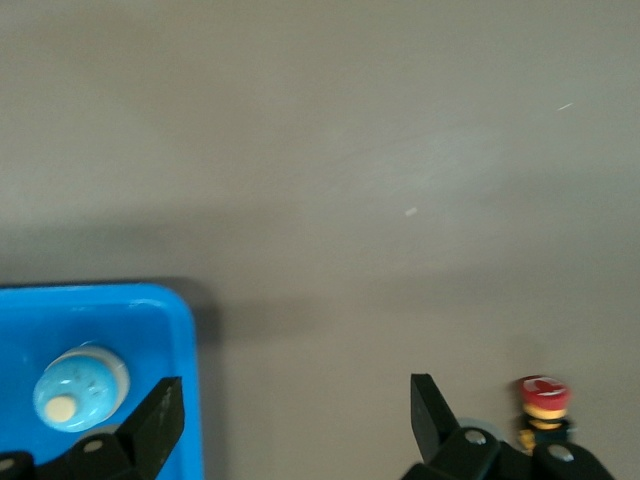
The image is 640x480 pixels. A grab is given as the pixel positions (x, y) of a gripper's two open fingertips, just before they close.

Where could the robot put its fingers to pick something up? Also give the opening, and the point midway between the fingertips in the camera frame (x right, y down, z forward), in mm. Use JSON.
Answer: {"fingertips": [[518, 367], [561, 437]], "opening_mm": 88, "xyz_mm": [207, 153, 364]}

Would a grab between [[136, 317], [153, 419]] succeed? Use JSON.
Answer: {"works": false, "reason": "misses"}

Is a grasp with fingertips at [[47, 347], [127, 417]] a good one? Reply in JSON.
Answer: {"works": true}

